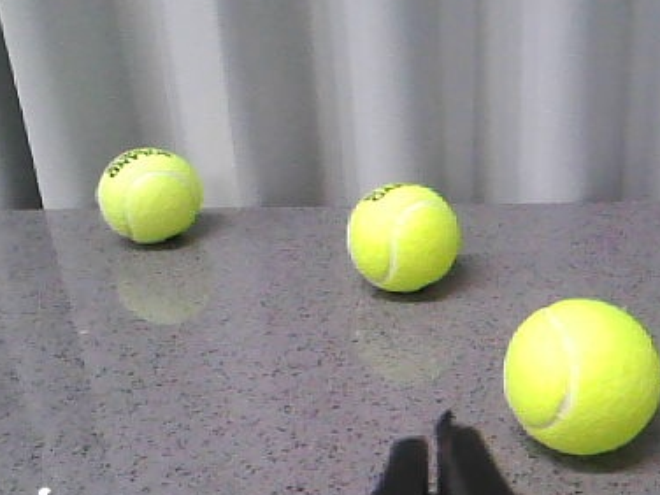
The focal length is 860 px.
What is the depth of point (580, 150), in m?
0.67
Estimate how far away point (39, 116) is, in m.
0.67
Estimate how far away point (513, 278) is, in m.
0.56
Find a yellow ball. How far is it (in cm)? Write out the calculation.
Location: (580, 376)
Edges: (582, 299), (582, 455)
Size in the image = 455 - 299 = 156 px
Real size ≈ 6.6 cm
Depth = focal length * real size / size in the image = 860 * 6.6 / 156 = 36.4 cm
